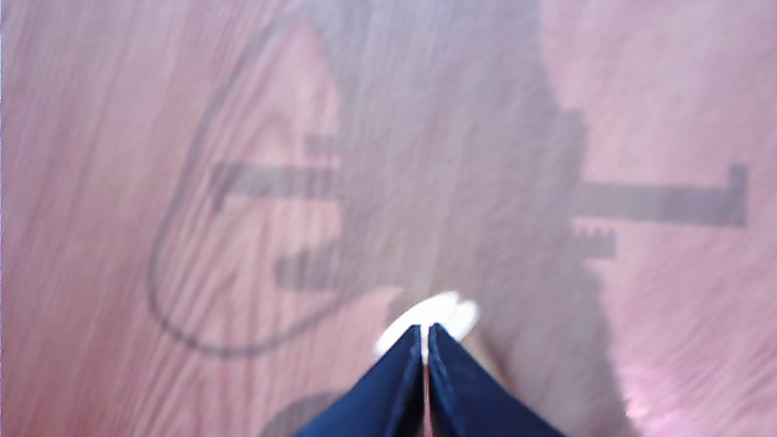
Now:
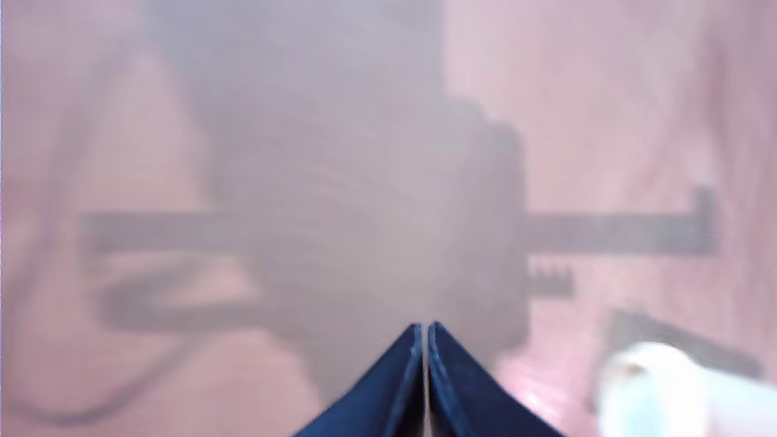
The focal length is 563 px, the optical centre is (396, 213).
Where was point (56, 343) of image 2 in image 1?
[281, 253]
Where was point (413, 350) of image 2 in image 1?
on the gripper
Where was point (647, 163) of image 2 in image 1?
out of view
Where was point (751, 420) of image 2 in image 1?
out of view
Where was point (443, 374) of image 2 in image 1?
on the gripper
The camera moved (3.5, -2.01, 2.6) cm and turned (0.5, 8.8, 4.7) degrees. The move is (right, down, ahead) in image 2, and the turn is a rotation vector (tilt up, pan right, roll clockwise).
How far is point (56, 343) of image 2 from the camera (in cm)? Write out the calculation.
In image 1: (281, 253)
Lens distortion: small
Without the rotation = (281, 253) rotated by (-0.5, -8.8, -4.7) degrees = (191, 273)
Disparity in x = 191 - 56 = 135 px
Pixels from centre = 191 - 396 = -205 px
Depth = (focal length * move right - pixels from centre * move ahead) / disparity = (563 * 3.5 - (-205) * 2.6) / 135 = (1970.5 - (-533)) / 135 = 2503.5 / 135 = 18.5 cm
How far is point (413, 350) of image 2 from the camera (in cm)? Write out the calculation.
In image 1: it moves with the camera, so can't triangulate
Depth ≈ 11.5 cm
